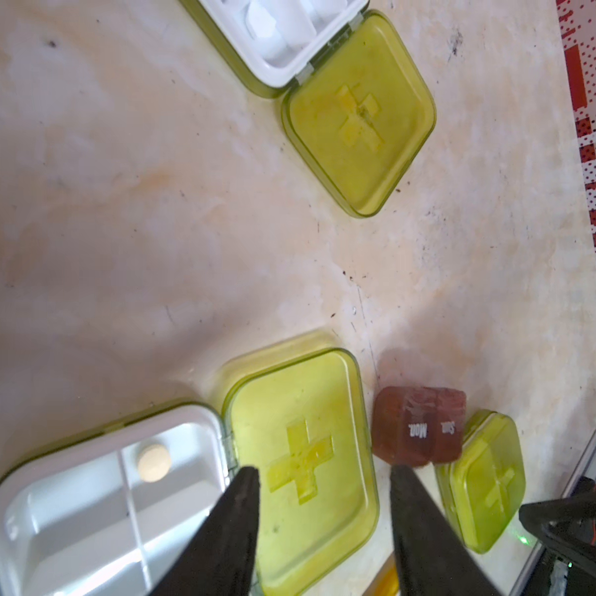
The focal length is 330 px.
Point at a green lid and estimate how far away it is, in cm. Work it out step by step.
Position in the image: (295, 418)
Edges: (285, 363), (329, 570)
Size in pixels = sqrt((329 - 285)^2 + (570 - 363)^2) = 212 px
True size ≈ 10.2 cm
Depth = focal length * true size / size in pixels = 330 * 10.2 / 212 = 15.9 cm
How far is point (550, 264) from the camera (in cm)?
32.6
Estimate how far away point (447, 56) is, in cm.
23.6
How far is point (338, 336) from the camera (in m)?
0.180
